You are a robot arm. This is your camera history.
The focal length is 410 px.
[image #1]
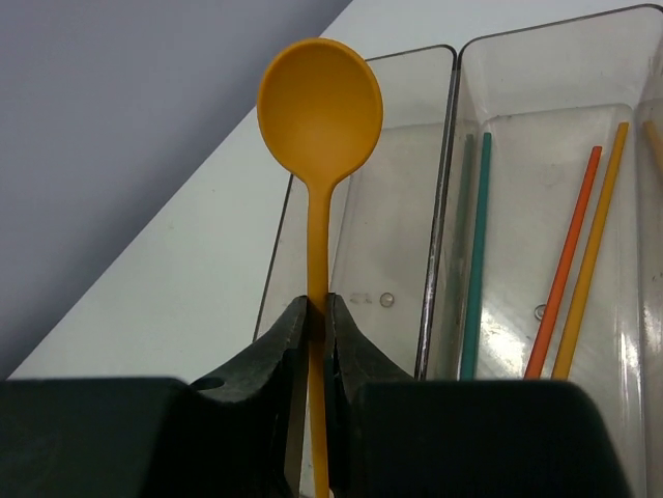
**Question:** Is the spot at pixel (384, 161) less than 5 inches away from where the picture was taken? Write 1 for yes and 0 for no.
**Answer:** 0

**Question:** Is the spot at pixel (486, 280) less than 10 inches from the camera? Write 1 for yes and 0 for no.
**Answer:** 1

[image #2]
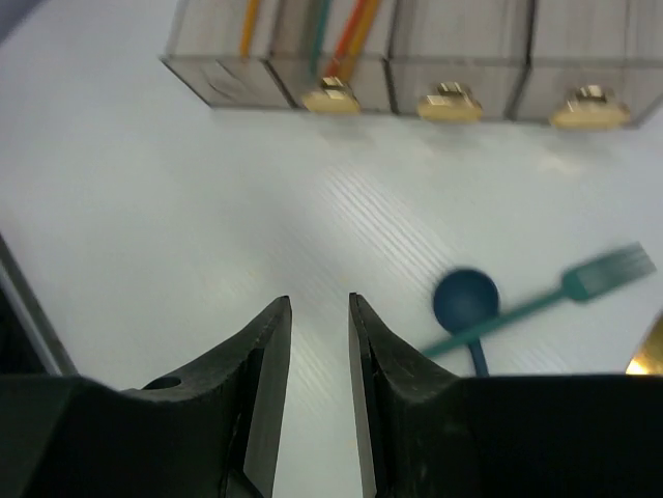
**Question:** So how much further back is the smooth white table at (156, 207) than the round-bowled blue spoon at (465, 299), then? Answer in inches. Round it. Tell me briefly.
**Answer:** The gap is 3 inches.

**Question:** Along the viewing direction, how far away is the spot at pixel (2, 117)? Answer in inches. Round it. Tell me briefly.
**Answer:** I'd say 15 inches.

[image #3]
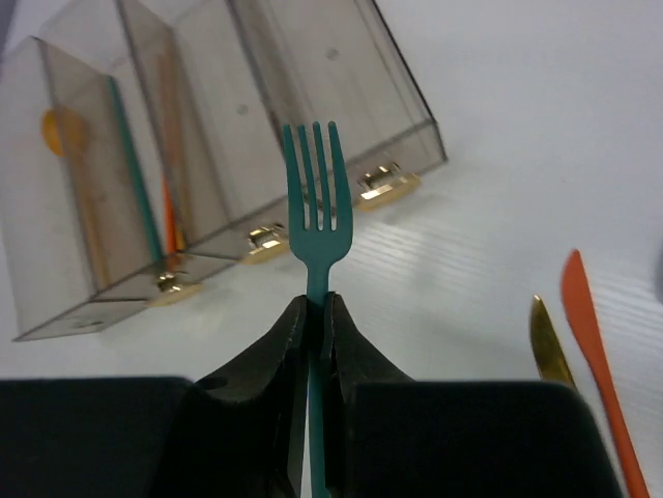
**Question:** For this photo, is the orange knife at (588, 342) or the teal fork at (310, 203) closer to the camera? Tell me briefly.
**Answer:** It's the teal fork.

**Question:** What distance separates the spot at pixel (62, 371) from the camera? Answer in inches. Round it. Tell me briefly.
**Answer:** It's 14 inches away.

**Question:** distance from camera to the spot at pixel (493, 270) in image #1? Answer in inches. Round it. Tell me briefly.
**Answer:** Roughly 8 inches from the viewpoint.

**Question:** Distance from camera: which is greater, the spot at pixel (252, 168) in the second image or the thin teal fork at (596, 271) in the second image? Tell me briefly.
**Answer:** the spot at pixel (252, 168) in the second image

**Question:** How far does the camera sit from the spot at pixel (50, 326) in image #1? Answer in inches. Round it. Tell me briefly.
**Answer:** About 15 inches.

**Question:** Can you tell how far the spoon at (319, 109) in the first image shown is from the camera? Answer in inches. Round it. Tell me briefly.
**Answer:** Maybe 5 inches.

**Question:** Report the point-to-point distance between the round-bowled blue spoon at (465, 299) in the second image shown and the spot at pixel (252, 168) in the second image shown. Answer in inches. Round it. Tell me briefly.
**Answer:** The distance is about 7 inches.

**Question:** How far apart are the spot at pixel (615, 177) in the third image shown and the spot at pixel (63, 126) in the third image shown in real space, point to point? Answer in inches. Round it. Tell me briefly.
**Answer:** Roughly 15 inches in a straight line.

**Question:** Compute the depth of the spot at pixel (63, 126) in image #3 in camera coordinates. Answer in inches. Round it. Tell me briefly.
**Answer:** 12 inches or so.

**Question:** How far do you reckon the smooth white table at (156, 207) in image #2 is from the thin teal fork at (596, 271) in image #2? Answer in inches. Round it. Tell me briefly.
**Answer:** ~13 inches

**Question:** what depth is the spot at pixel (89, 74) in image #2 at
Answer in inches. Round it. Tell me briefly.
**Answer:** That's 15 inches.

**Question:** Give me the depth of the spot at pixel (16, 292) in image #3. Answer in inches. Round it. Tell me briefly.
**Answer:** Close to 12 inches.

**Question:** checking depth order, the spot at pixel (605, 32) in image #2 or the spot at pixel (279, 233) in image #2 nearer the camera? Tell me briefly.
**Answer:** The spot at pixel (605, 32) in image #2 is in front.

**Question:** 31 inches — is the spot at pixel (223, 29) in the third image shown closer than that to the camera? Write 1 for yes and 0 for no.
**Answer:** 1

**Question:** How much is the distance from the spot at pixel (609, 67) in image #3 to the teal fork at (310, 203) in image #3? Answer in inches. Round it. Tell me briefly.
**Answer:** The distance is about 8 inches.

